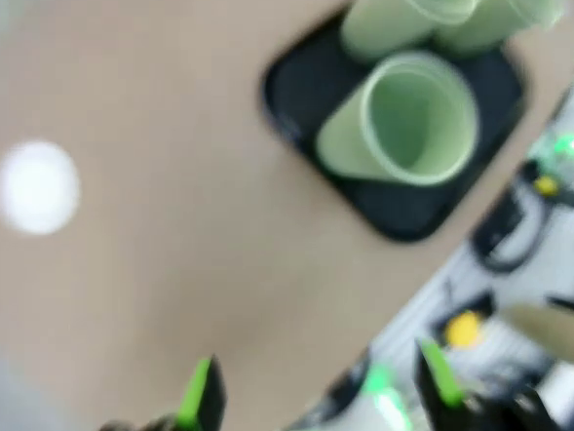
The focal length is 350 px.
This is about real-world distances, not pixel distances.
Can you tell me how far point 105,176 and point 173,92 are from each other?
0.364 feet

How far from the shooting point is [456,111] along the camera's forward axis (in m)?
0.235

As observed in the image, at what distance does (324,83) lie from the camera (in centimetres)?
36.1

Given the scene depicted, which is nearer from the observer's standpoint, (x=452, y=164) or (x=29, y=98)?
(x=452, y=164)

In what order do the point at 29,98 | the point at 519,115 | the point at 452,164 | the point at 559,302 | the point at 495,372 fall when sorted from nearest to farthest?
the point at 452,164 → the point at 29,98 → the point at 519,115 → the point at 559,302 → the point at 495,372

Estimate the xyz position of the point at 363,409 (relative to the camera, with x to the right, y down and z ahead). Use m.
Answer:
(0.120, 0.302, 0.490)

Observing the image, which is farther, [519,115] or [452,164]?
[519,115]

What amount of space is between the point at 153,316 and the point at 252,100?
0.252 metres

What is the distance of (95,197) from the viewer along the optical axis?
334mm

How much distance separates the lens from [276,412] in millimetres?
392

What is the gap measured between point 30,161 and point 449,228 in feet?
1.608

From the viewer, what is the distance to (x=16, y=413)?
34.6cm

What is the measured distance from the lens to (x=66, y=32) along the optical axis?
0.306 metres

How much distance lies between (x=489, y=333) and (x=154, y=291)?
62.1cm

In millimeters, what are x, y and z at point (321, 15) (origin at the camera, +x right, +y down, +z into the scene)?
(38, -225, 354)

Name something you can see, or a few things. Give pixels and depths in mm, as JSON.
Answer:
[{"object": "coaster", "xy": [36, 187], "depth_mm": 319}]

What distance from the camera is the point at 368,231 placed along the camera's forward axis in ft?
1.264

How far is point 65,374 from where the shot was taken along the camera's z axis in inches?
13.66
